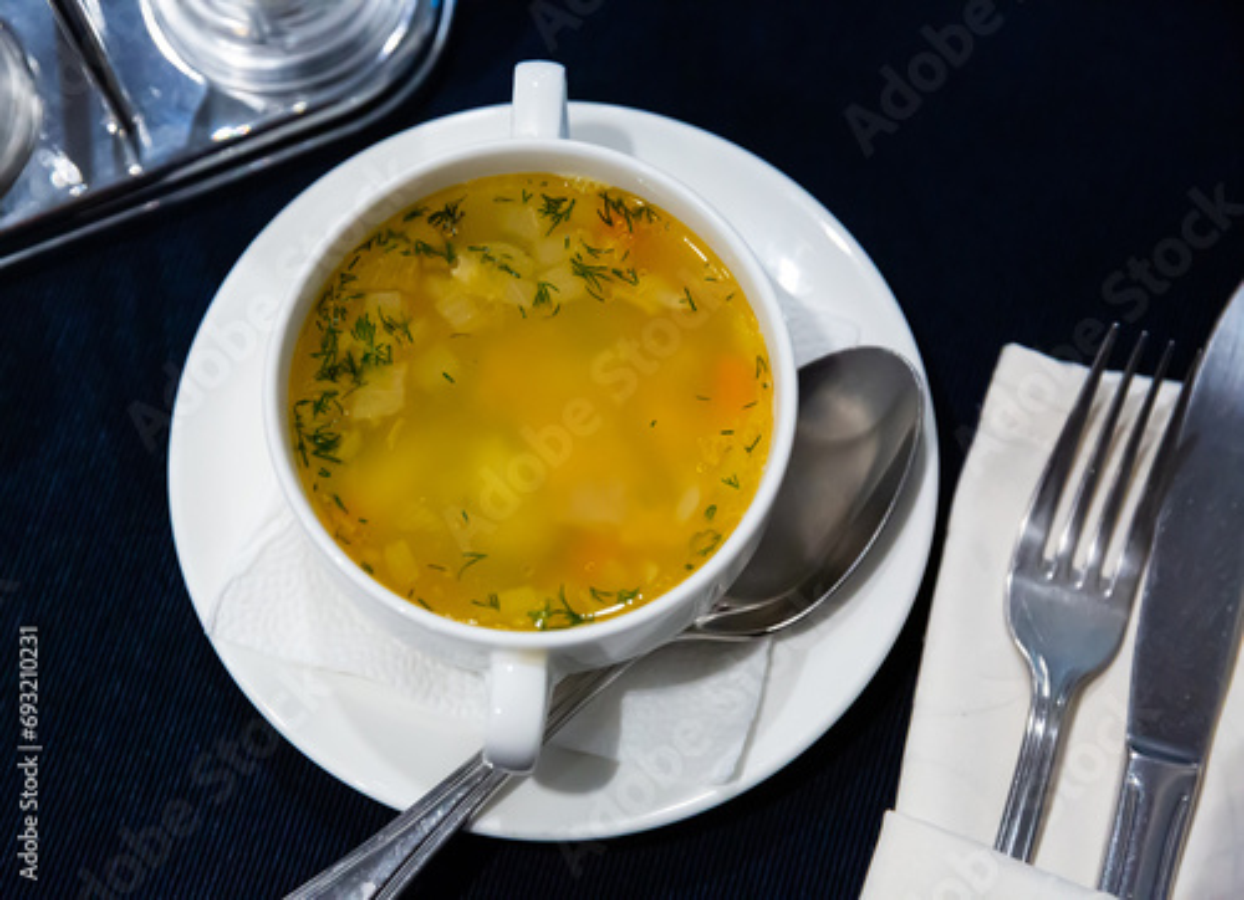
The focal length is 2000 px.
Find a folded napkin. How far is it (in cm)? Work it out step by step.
Position in the image: (357, 647)
Edge pixels: (222, 592), (745, 732)
Span in the image = √((745 - 222)² + (732 - 592)²) = 541 px
True span ≈ 11.8 cm
Distance from the camera = focal length × true span / span in the image = 2000 × 11.8 / 541 = 43.6 cm
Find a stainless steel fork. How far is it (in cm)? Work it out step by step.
Position in the image: (1076, 575)
Edge pixels: (1011, 854), (1140, 336)
Span in the image = √((1140 - 1011)² + (854 - 336)²) = 534 px
True span ≈ 11.9 cm
Distance from the camera = focal length × true span / span in the image = 2000 × 11.9 / 534 = 44.6 cm
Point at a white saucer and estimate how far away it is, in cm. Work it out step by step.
Position in the image: (386, 717)
Edge pixels: (192, 583), (931, 418)
Span in the image = √((931 - 192)² + (583 - 418)²) = 757 px
True span ≈ 16.9 cm
Distance from the camera = focal length × true span / span in the image = 2000 × 16.9 / 757 = 44.6 cm
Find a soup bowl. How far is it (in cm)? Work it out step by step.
Position in the image: (493, 645)
Edge pixels: (528, 63), (533, 764)
Span in the image = √((533 - 528)² + (764 - 63)²) = 701 px
True span ≈ 14.3 cm
Distance from the camera = focal length × true span / span in the image = 2000 × 14.3 / 701 = 40.8 cm
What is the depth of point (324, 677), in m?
0.44
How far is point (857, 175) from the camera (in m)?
0.52
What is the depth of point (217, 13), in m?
0.52
